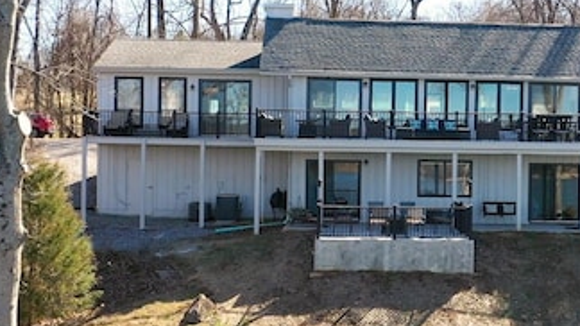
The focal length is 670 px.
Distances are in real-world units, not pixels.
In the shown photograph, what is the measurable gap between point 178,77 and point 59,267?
9.10 meters

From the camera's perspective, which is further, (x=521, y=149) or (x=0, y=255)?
(x=521, y=149)

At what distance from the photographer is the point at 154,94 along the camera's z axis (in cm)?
2125

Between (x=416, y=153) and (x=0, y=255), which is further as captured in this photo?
(x=416, y=153)

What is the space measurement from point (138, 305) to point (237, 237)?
3916 millimetres

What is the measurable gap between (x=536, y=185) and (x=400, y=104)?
4.75 meters

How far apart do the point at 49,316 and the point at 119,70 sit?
9.52m

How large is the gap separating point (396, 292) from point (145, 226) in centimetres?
857

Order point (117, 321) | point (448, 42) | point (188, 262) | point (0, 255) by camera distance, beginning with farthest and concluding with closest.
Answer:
point (448, 42) → point (188, 262) → point (117, 321) → point (0, 255)

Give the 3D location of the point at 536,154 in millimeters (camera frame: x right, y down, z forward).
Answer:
(7143, -245, 18647)

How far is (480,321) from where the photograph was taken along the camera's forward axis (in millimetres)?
13318

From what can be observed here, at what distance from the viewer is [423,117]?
19.2m

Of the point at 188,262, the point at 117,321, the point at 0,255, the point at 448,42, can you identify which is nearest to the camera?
the point at 0,255

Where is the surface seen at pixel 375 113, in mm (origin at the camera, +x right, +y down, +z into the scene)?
(2483, -1436, 19347)

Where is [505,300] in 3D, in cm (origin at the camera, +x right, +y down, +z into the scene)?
(471, 301, 1410)

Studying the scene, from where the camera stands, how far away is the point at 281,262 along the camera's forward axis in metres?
16.2

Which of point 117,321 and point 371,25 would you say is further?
point 371,25

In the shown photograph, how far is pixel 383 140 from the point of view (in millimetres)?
17869

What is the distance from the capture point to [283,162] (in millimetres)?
20871

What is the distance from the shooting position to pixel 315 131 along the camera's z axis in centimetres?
1864

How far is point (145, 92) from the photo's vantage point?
69.8 feet

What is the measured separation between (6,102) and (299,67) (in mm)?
13378

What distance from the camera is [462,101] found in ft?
63.9
